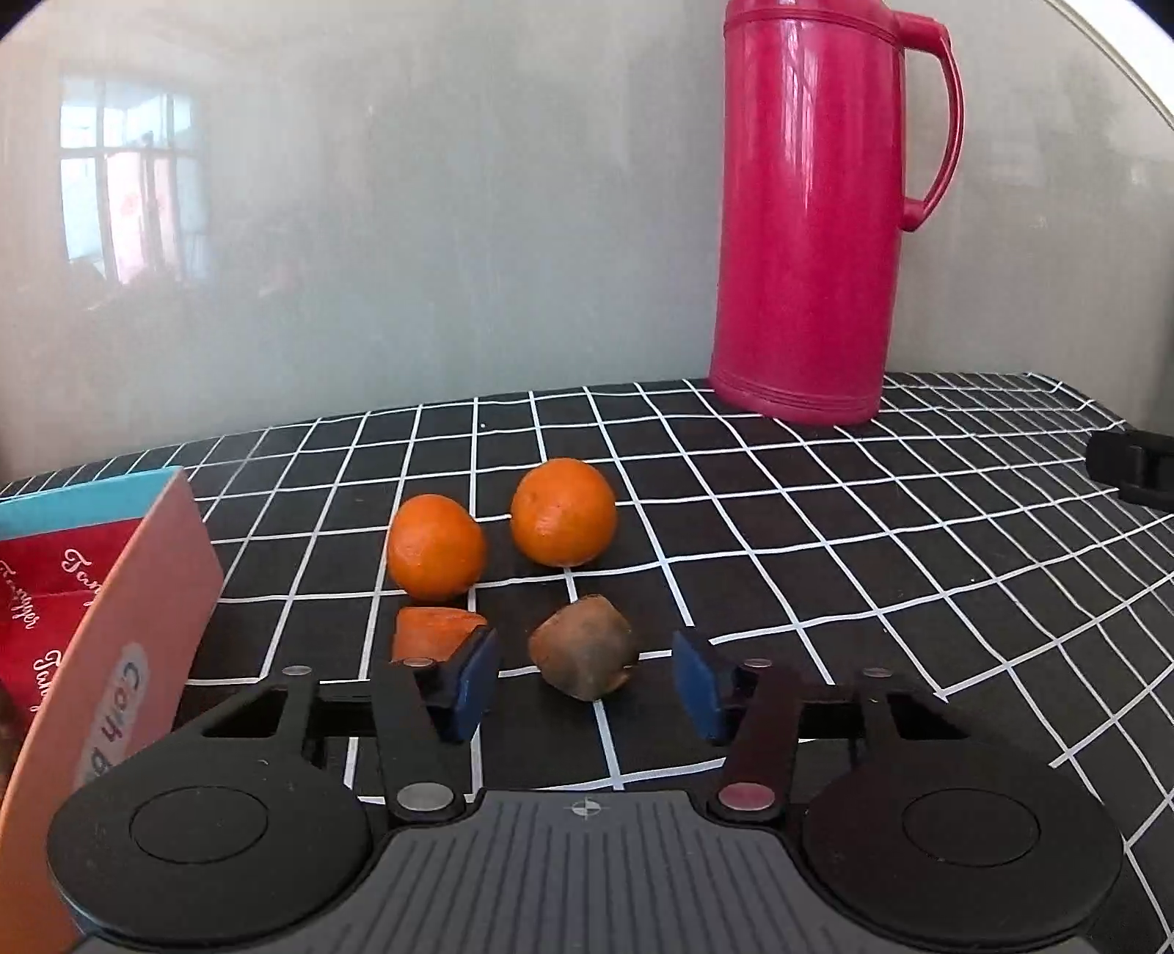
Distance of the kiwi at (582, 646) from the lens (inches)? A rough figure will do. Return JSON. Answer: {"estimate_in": 6}
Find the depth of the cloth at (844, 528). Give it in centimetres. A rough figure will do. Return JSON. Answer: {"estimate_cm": 24}
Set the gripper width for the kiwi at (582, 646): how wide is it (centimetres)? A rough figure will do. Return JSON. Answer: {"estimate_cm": 3}
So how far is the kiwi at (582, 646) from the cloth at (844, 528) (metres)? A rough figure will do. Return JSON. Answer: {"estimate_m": 0.16}
